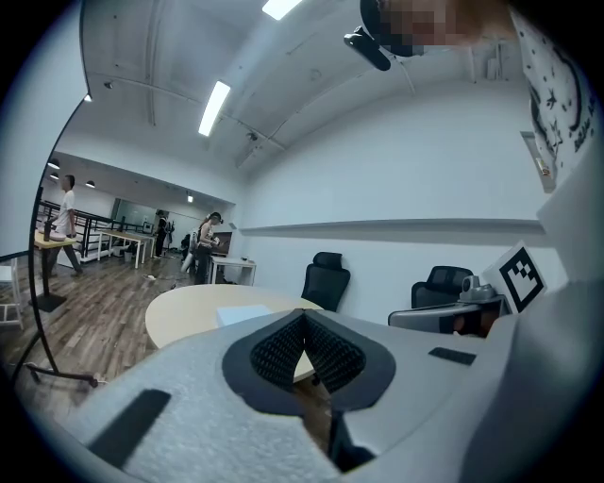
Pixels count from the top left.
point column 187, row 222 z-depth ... 4.90 m
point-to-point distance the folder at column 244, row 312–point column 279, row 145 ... 2.79 m
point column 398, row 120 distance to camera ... 1.06 m
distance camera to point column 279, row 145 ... 2.41 m
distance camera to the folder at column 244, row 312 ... 0.56 m
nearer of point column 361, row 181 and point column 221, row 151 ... point column 361, row 181
